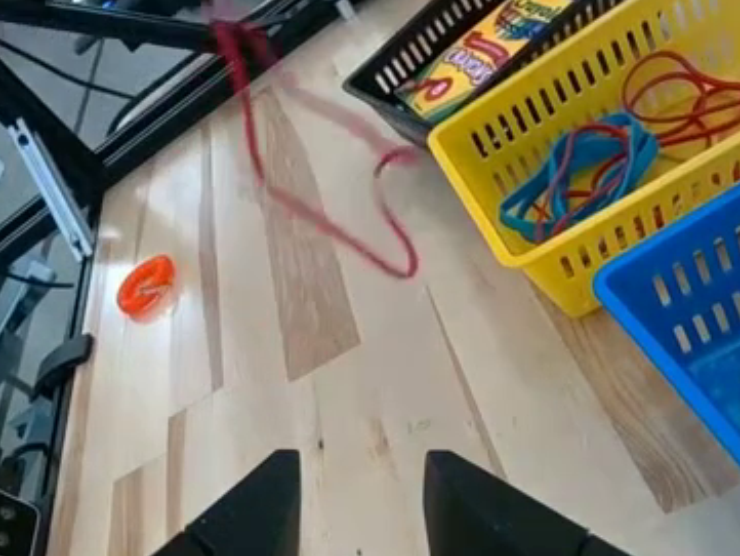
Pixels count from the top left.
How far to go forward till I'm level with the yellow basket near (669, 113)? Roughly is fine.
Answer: approximately 23 cm
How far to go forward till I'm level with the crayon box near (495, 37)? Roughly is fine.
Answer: approximately 32 cm
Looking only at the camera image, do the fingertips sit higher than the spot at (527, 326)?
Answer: no
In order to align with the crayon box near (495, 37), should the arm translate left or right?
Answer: right
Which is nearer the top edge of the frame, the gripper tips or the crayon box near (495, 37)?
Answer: the crayon box near (495, 37)
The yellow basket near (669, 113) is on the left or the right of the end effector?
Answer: right
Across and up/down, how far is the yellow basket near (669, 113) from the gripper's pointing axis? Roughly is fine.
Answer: right 16 cm, up 6 cm
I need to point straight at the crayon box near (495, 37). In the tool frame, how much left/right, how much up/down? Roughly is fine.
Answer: right 10 cm, up 10 cm
